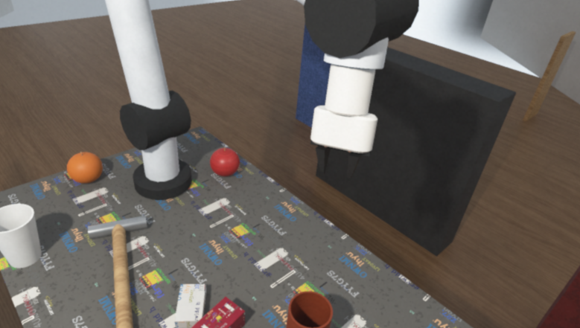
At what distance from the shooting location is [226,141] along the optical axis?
2.665 m

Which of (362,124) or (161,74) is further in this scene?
(161,74)

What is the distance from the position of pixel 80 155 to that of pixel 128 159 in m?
0.136

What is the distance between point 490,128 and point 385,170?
22.26 inches

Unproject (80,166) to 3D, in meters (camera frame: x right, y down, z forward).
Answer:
(-0.477, 0.007, 0.900)

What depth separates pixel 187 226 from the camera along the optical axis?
2.801ft

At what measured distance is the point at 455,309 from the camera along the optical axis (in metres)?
1.711

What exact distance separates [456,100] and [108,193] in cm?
132.3

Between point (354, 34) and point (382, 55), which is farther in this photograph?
point (382, 55)

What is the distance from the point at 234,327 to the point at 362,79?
43.5 centimetres

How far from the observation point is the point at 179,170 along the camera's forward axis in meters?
0.957

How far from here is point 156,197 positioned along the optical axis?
90.6 centimetres

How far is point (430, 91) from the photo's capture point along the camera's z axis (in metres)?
1.670

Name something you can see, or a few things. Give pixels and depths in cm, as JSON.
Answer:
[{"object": "cup", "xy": [16, 240], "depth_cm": 68.9}, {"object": "box", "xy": [190, 305], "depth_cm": 67.2}, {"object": "hammer", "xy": [120, 267], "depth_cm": 72.0}]

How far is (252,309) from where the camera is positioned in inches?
27.56

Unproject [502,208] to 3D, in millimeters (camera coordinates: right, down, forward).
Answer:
(1216, 255, 2306)

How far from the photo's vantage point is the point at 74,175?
904 mm
